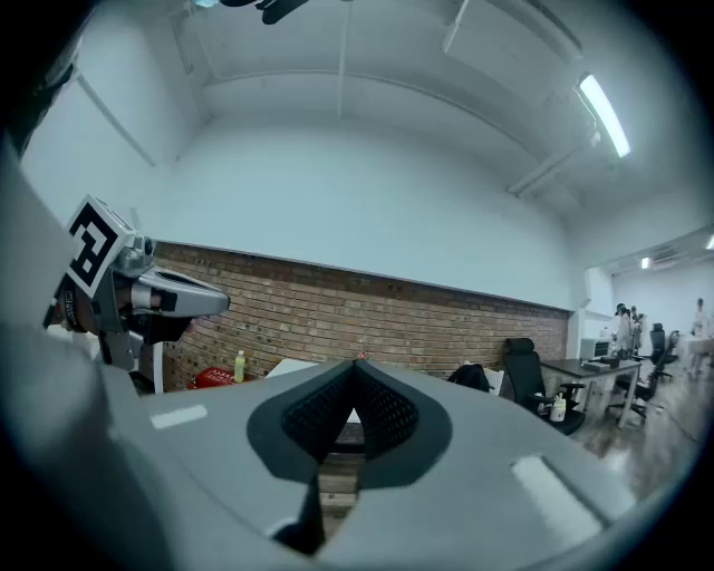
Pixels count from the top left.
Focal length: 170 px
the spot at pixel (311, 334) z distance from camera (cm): 114
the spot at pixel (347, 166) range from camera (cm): 124
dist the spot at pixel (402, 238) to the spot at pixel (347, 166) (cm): 75
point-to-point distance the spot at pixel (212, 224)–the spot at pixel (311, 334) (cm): 114
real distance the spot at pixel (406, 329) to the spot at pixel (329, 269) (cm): 74
